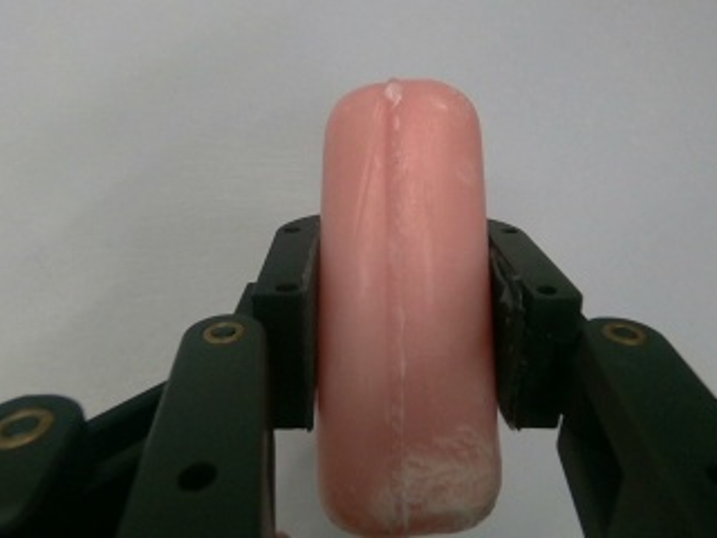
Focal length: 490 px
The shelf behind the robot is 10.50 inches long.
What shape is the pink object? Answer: It is a long shape with rounded corners.
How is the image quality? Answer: Slightly blurry and dim
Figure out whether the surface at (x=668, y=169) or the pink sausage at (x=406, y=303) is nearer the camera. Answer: The pink sausage at (x=406, y=303).
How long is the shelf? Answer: 10.50 inches
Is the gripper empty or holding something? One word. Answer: Holding
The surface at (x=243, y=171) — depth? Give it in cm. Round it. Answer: Approx. 17 cm.
